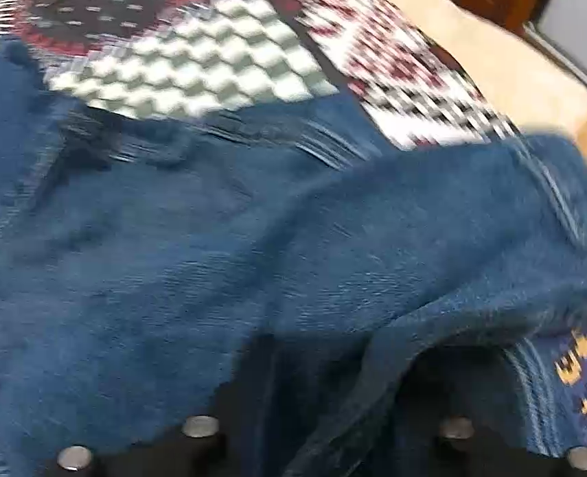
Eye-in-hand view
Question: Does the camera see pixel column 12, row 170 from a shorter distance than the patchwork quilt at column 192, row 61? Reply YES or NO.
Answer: YES

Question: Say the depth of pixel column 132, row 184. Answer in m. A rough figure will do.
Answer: 0.18

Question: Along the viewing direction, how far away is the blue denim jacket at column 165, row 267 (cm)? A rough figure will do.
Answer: 14

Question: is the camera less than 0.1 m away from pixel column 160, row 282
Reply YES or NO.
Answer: NO

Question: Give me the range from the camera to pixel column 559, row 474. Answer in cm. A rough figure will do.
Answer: 6

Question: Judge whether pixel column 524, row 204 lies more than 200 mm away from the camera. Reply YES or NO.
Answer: NO

